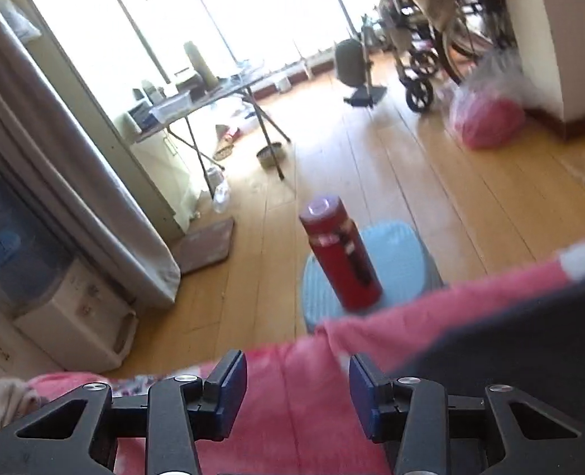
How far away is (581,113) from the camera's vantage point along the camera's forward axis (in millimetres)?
1068

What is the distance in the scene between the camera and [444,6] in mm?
1165

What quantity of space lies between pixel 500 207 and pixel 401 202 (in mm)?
320

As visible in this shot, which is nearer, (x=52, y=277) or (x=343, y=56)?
(x=52, y=277)

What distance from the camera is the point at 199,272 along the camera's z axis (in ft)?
4.757

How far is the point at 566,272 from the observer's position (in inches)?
11.86

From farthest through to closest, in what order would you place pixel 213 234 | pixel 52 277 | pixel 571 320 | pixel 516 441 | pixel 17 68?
1. pixel 213 234
2. pixel 52 277
3. pixel 17 68
4. pixel 571 320
5. pixel 516 441

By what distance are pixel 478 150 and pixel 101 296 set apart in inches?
52.41

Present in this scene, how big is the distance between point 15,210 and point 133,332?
0.563m

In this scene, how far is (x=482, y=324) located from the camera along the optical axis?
0.245 metres

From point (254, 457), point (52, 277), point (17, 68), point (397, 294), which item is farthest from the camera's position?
point (52, 277)

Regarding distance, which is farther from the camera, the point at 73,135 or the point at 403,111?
the point at 403,111

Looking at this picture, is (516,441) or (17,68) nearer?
(516,441)

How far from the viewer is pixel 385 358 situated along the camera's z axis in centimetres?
31.7

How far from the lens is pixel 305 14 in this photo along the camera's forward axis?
2445 mm

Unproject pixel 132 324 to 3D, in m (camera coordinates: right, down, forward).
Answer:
(-0.550, 0.291, 1.347)

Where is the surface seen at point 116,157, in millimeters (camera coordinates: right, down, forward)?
(-652, -304, 1454)

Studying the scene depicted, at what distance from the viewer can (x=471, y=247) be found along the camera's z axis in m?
0.993

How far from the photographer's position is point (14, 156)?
99.3cm

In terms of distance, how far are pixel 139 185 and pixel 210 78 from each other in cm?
48.9

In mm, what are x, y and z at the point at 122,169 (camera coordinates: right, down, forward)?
(-637, -261, 1484)

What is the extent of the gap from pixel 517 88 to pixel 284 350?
126.8cm

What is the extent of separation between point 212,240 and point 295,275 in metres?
0.455
